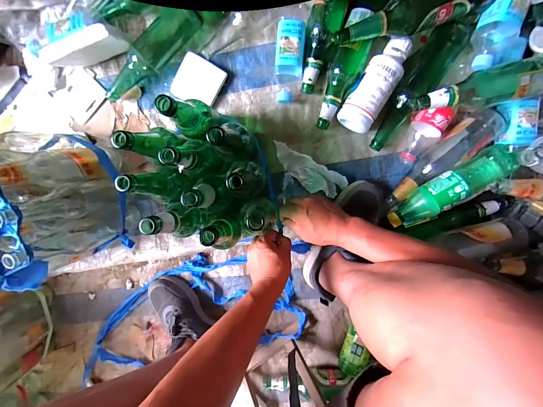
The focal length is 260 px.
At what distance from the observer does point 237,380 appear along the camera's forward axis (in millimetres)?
337

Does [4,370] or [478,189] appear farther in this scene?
[4,370]

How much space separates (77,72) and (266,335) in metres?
0.774

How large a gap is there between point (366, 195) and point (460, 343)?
0.399 metres

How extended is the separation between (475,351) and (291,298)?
53.3cm

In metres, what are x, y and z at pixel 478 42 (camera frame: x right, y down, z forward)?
(0.382, -0.296, 0.487)

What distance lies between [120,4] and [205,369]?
0.693m

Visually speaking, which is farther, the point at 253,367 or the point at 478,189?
the point at 253,367

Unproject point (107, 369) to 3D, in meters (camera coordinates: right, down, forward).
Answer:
(-0.453, 0.458, 0.730)

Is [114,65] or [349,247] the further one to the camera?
[114,65]

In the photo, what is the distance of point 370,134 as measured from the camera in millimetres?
583

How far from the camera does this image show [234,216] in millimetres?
488

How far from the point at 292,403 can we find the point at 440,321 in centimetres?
34.5

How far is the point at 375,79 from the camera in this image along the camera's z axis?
501 millimetres

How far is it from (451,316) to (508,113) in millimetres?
528

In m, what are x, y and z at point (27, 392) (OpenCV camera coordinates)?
(-0.661, 0.512, 0.718)

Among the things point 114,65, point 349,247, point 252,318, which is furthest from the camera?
point 114,65

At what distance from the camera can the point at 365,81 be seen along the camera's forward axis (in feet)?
1.684

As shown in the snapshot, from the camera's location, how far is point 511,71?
1.580 feet

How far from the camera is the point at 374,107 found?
50.9 centimetres

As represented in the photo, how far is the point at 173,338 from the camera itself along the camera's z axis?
0.584 m

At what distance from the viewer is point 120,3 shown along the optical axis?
1.783ft

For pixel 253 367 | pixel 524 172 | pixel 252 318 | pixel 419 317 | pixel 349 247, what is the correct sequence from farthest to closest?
pixel 253 367
pixel 524 172
pixel 349 247
pixel 252 318
pixel 419 317
